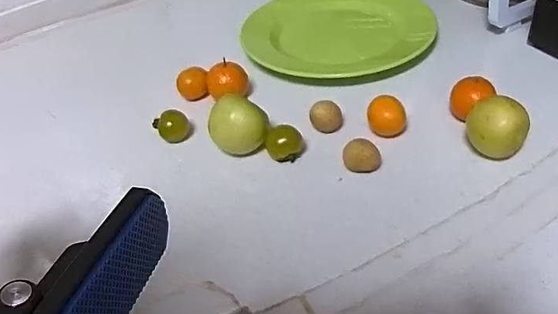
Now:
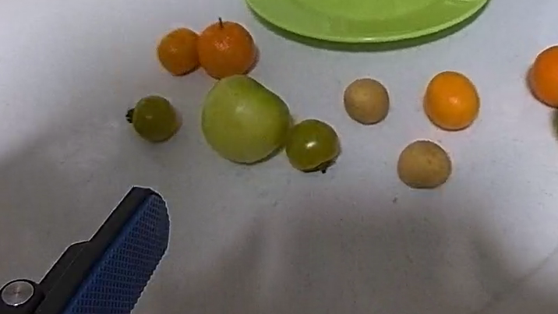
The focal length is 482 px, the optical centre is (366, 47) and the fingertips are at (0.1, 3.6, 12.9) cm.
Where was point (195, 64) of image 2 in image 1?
[204, 92]
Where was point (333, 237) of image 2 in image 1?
[292, 202]
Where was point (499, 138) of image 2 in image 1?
[421, 141]
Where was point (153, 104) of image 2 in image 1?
[172, 115]
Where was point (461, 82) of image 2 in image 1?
[393, 102]
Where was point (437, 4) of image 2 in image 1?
[388, 50]
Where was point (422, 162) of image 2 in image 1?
[357, 153]
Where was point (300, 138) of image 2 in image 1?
[274, 136]
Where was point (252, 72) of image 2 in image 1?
[246, 97]
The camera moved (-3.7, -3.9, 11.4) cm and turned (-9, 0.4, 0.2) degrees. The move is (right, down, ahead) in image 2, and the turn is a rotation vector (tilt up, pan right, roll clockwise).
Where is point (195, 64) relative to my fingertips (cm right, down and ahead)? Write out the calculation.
In image 1: (204, 92)
Lens distortion: small
Corrected for the turn = (204, 92) rotated by (9, -0.4, -0.2) degrees = (201, 17)
Shift in y = 17 - 64 = -47 px
Pixels from centre = 17 - 47 = -30 px
Depth = (focal length * move down - pixels from centre * move ahead) / shift = (482 * (-3.9) - (-30) * 11.4) / (-47) = (-1879.8 - (-342)) / (-47) = -1537.8 / (-47) = 32.7 cm
Right of the camera ~ -12.2 cm
Down from the camera ~ 1.2 cm
From the fingertips = (right, down, depth) - fingertips = (-12.2, 1.2, 32.7) - (0.1, 3.6, 12.9) = (-12.3, -2.4, 19.8) cm
Between the fingers? no
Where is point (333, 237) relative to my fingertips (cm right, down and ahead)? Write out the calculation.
In image 1: (292, 202)
Lens distortion: small
Corrected for the turn = (292, 202) rotated by (9, -0.4, -0.2) degrees = (292, 122)
Shift in y = 122 - 237 = -115 px
Pixels from centre = 122 - 47 = 75 px
Depth = (focal length * move down - pixels from centre * move ahead) / shift = (482 * (-3.9) - 75 * 11.4) / (-115) = (-1879.8 - 855) / (-115) = -2734.8 / (-115) = 23.8 cm
Right of the camera ~ -1.7 cm
Down from the camera ~ 9.9 cm
From the fingertips = (right, down, depth) - fingertips = (-1.7, 9.9, 23.8) - (0.1, 3.6, 12.9) = (-1.8, 6.3, 10.9) cm
Between the fingers? no
